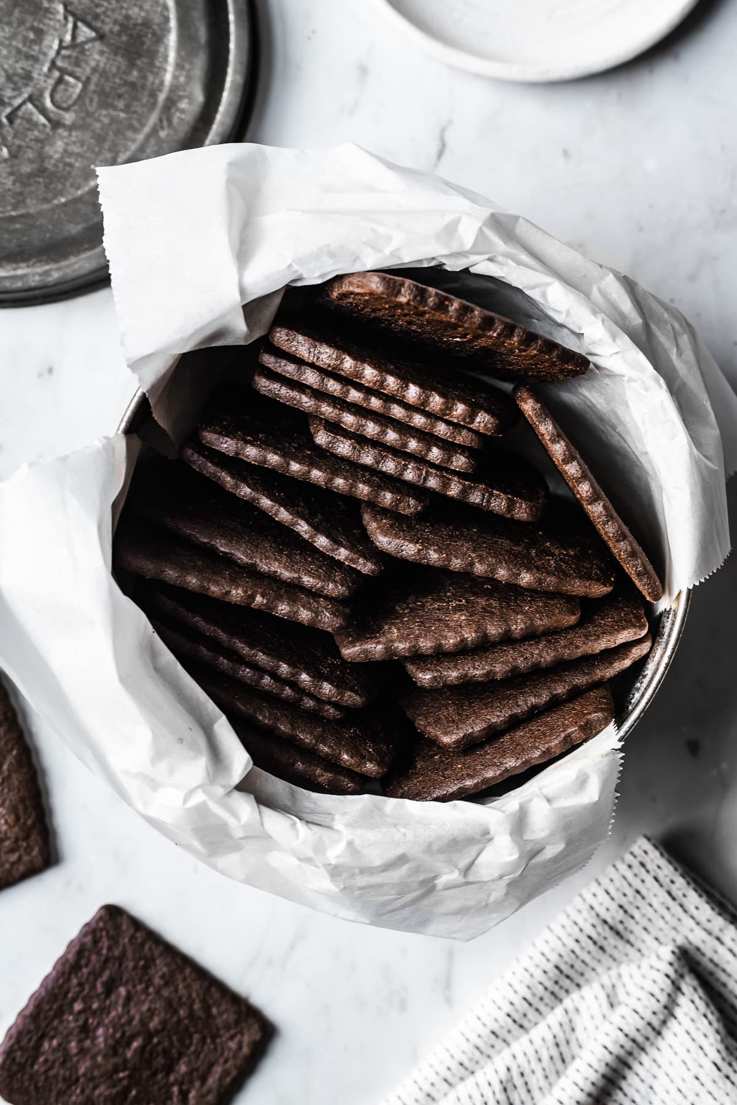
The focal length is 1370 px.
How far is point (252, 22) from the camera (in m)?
0.445
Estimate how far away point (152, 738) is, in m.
0.363
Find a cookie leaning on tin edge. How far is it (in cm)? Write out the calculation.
Pixel: (449, 327)
Edges: (323, 285), (583, 371)
Size in the image = √((583 − 323)² + (371 − 285)²) = 274 px
Physical size ≈ 7.0 cm
Depth = focal length × physical size ÷ size in the image = 1370 × 7.0 ÷ 274 = 35.0 cm
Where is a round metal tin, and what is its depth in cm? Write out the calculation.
Pixel: (659, 622)
Edges: (125, 410), (669, 666)
Size in the image = √((669 − 125)² + (666 − 410)²) = 601 px
Physical size ≈ 16.3 cm
Depth = focal length × physical size ÷ size in the image = 1370 × 16.3 ÷ 601 = 37.2 cm
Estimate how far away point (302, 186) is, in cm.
36.4
